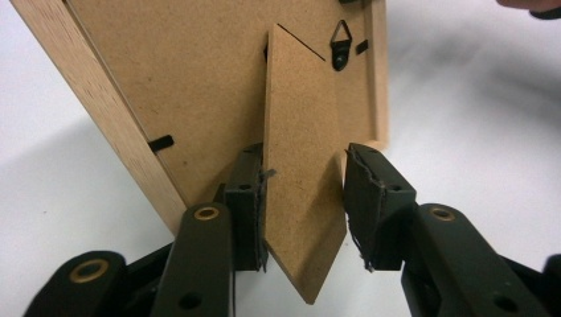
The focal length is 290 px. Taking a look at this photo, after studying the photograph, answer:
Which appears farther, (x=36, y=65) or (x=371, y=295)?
(x=36, y=65)

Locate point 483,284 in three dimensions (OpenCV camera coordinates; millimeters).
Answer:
(34, 21, 48)

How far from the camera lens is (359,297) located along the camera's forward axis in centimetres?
13.9

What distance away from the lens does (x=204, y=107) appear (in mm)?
102

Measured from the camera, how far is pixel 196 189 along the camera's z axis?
0.11 metres

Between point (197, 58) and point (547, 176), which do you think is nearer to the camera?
point (197, 58)

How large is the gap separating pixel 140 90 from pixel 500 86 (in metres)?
0.25

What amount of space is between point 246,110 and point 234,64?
0.02 m

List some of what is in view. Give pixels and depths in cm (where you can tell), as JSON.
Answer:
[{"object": "small black turn clip", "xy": [160, 141], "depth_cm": 10.6}, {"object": "metal hanger", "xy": [340, 42]}]

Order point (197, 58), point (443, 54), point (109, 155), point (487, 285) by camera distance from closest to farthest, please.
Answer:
point (487, 285) < point (197, 58) < point (109, 155) < point (443, 54)

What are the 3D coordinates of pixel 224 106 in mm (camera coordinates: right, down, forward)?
(-21, -19, 106)

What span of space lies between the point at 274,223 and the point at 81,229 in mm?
117

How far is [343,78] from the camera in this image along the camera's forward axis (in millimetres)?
156

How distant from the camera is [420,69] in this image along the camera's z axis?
21.9 centimetres

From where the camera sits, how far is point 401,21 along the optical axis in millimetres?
245

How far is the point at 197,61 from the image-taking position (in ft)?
0.35

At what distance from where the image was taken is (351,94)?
16.3 centimetres

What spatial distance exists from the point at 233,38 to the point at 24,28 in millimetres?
189
